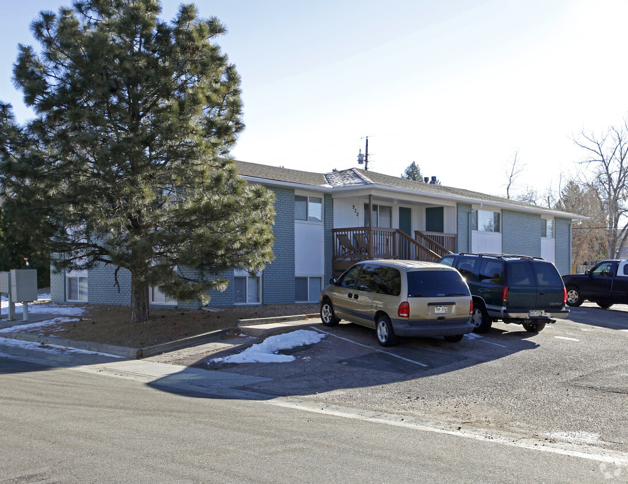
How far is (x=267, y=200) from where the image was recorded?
505 inches

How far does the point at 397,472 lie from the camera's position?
191 inches

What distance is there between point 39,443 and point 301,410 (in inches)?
125

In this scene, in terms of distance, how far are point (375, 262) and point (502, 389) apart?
440 cm

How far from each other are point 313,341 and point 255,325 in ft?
8.17

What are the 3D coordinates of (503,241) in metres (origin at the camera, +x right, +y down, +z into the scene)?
(9.56, -0.04, 27.92)

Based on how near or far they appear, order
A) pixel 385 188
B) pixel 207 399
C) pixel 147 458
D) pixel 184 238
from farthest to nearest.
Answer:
pixel 385 188 → pixel 184 238 → pixel 207 399 → pixel 147 458

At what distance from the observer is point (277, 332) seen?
1265 centimetres

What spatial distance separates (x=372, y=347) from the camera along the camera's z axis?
11.4 m

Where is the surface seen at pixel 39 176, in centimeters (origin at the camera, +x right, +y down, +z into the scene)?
(-594, -141, 1198)

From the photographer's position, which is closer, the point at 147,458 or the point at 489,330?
the point at 147,458

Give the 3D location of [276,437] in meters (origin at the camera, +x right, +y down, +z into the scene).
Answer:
(-0.40, 2.10, 5.96)

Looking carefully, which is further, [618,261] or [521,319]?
[618,261]

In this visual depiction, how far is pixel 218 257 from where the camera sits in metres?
12.5

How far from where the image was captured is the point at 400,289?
35.9ft

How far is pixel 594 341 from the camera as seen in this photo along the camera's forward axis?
42.3 ft

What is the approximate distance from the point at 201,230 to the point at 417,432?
6898 millimetres

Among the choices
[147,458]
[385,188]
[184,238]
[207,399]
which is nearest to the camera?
[147,458]

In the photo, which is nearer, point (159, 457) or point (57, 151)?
point (159, 457)

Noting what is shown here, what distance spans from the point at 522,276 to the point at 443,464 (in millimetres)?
8681

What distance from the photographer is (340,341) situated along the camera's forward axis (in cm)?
1188

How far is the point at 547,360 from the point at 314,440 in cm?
647

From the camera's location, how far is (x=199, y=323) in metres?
14.3
